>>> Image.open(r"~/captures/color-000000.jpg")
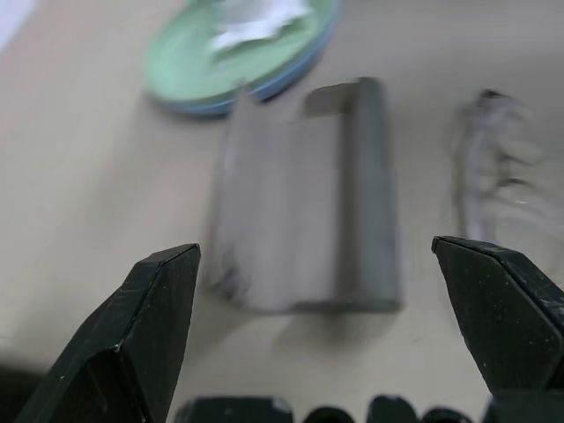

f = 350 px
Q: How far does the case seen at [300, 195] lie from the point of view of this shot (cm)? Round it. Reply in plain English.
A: I'd estimate 23 cm.
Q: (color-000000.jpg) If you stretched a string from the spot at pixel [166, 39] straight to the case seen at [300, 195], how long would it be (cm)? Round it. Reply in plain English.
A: roughly 24 cm
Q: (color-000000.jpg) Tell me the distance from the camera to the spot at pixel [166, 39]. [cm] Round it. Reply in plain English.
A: It's roughly 35 cm from the lens.
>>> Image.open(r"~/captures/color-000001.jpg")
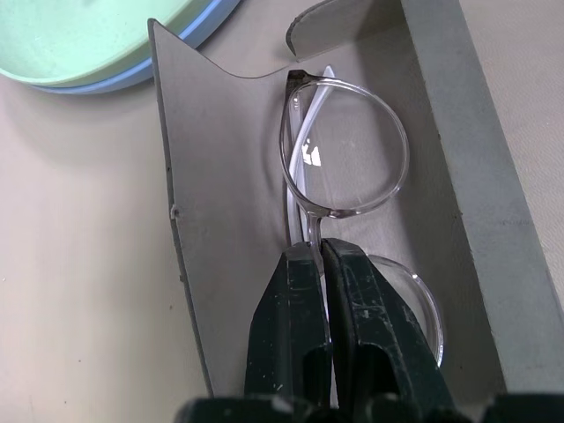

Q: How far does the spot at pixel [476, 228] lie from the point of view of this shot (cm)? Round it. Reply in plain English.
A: About 9 cm.
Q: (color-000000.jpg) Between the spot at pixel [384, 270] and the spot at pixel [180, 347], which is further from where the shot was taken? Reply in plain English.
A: the spot at pixel [384, 270]
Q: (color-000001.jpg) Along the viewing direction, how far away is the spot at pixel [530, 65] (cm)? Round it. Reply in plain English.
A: It's 11 cm away.
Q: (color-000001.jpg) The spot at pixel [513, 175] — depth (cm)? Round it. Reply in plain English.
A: About 10 cm from the camera.
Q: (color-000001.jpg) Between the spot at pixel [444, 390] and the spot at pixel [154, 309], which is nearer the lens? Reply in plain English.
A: The spot at pixel [444, 390] is closest.
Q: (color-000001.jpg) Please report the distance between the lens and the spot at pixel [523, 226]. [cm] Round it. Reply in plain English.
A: That's 9 cm.
